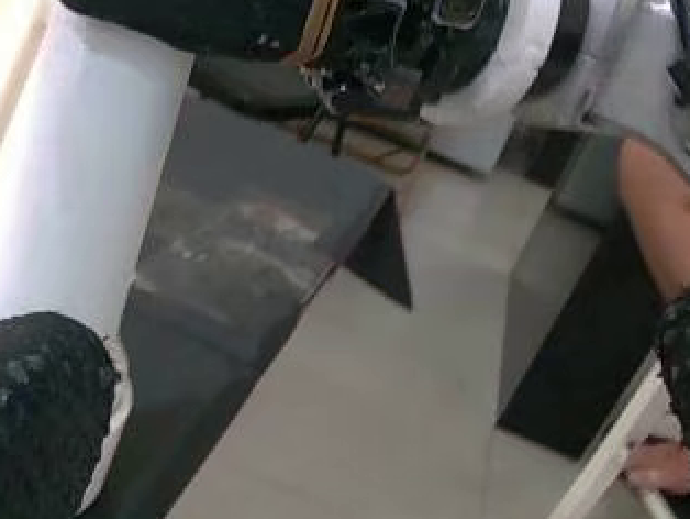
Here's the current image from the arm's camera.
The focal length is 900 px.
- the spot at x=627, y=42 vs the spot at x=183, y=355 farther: The spot at x=183, y=355
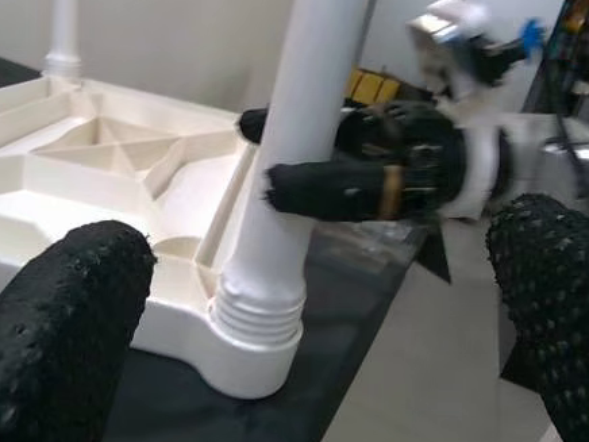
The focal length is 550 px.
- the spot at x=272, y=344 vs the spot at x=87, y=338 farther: The spot at x=272, y=344
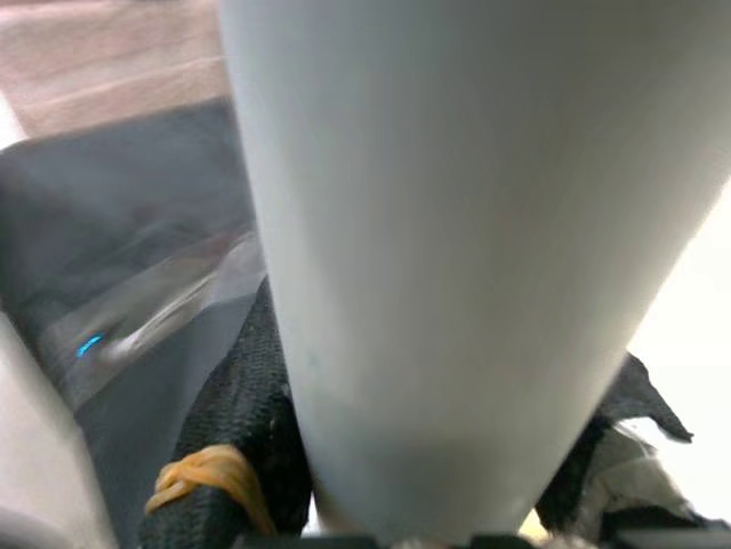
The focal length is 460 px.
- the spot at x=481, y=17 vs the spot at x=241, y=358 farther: The spot at x=241, y=358
